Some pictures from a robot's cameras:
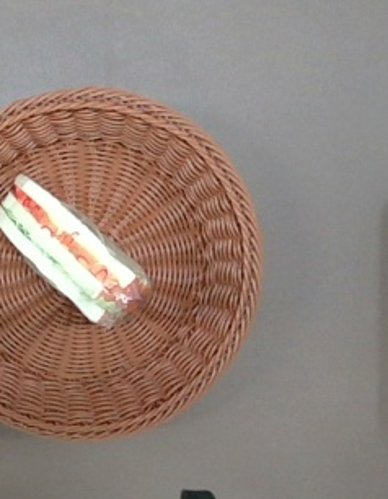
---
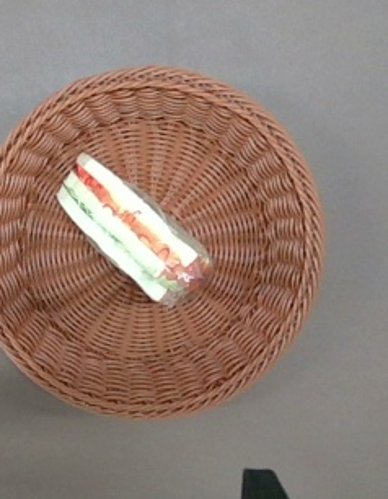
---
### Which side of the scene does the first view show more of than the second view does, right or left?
right

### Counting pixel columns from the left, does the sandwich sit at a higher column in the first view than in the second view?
no

